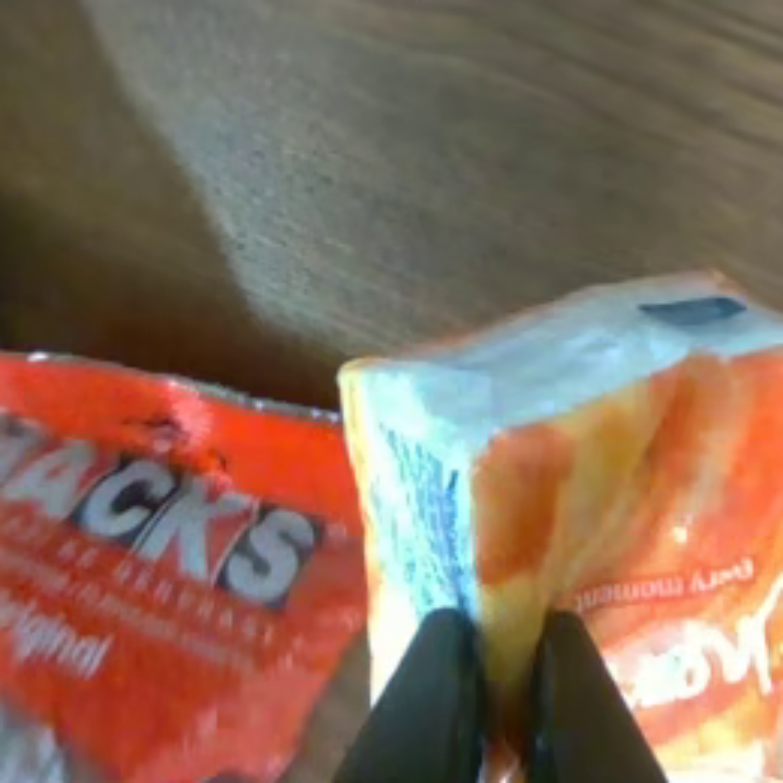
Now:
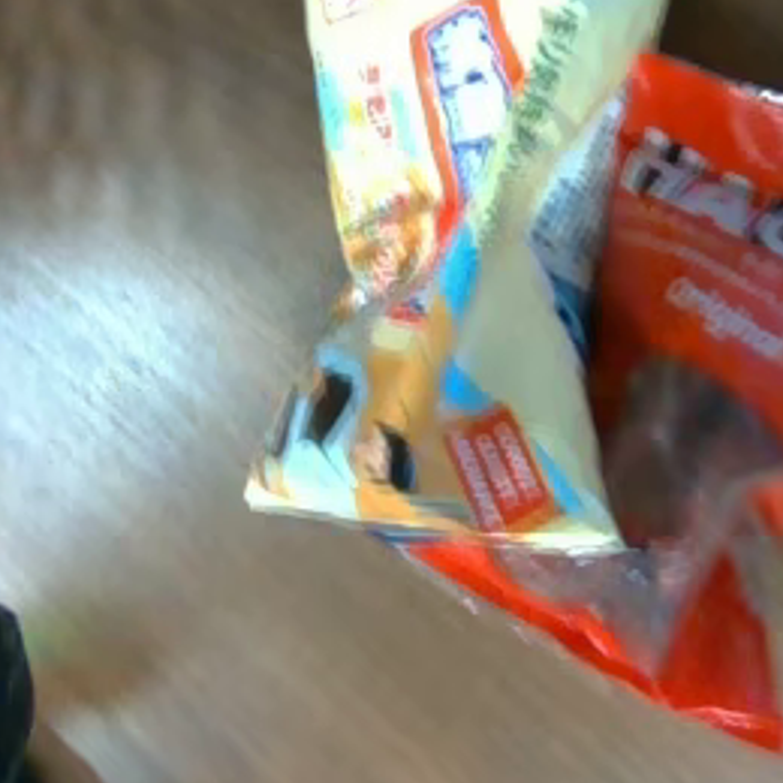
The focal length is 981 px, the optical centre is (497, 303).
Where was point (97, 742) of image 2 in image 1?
out of view
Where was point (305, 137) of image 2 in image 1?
out of view
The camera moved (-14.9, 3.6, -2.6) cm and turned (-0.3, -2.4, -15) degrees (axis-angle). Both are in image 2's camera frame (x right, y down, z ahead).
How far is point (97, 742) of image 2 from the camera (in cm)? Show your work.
In image 1: out of view, so can't triangulate
Estimated depth ≈ 40.1 cm
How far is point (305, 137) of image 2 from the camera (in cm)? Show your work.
In image 1: out of view, so can't triangulate
Estimated depth ≈ 31.9 cm
